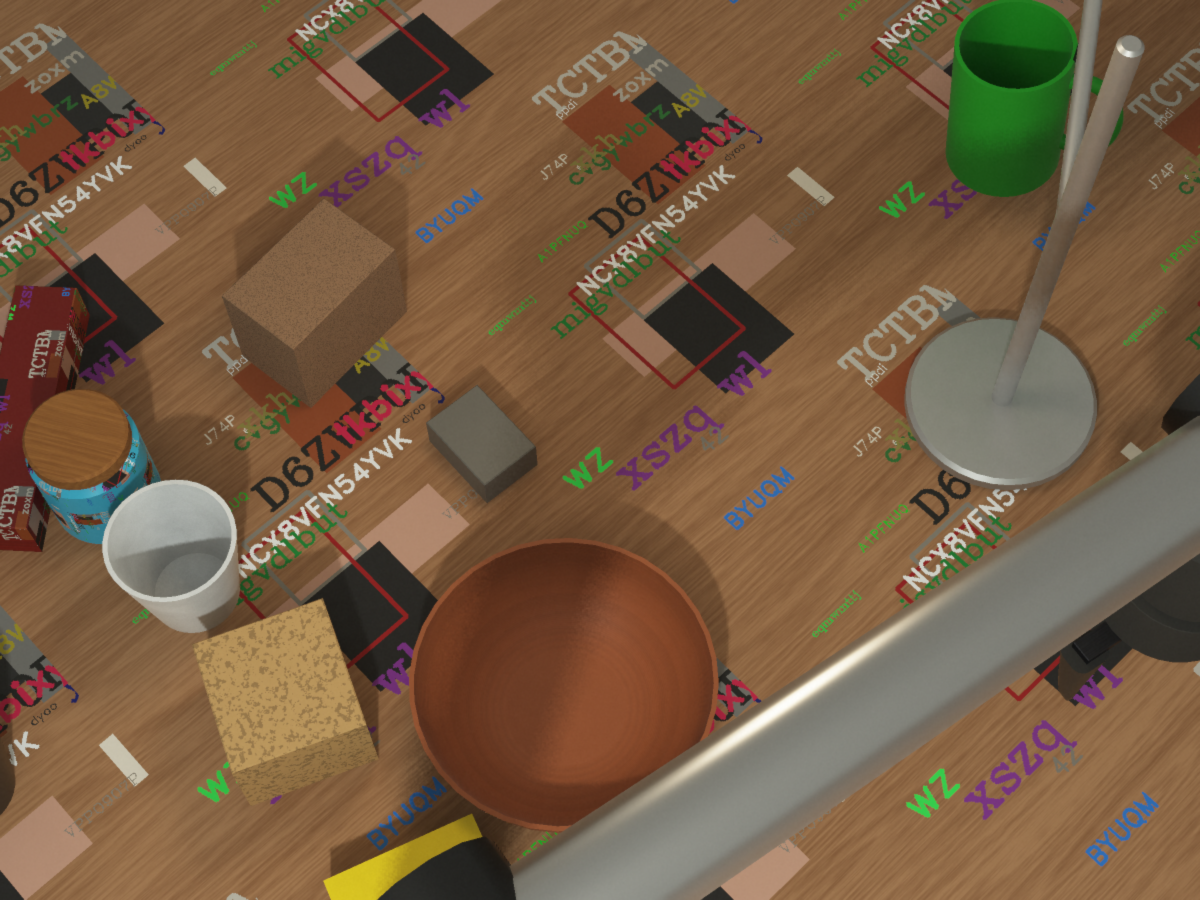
Measured from the camera, the closer of point [1077, 654] and the box @ [316, 302] is point [1077, 654].
In camera coordinates, the jar @ [85, 459] has a depth of 4 feet.
Seen from the camera, the block @ [482, 443] lies at a depth of 4 feet.
The actual distance between the jar @ [85, 459] and point [561, 416] is close to 1 foot.
The distance from the camera to point [385, 785] is 4 feet.
The segment joining the block @ [482, 443] and point [1003, 448] has a length of 1 foot.
